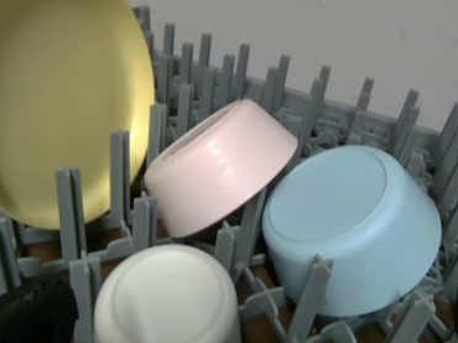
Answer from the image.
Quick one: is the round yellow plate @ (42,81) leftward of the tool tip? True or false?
true

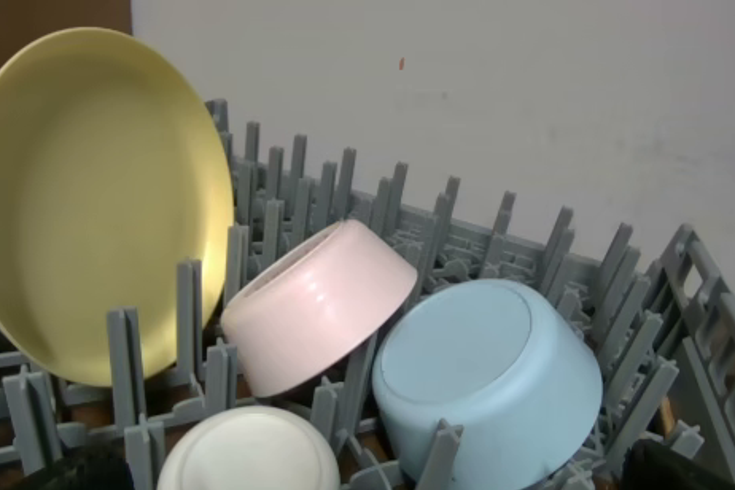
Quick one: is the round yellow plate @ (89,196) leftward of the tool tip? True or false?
true

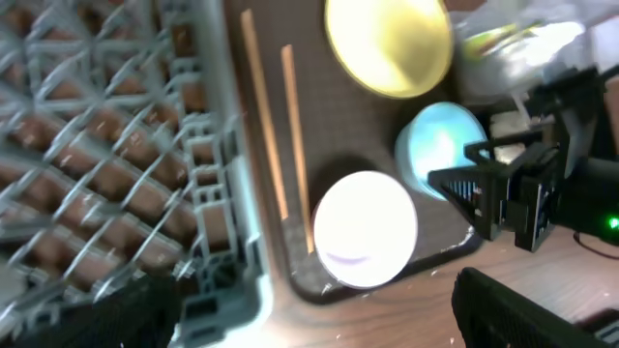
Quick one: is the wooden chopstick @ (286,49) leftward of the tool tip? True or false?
true

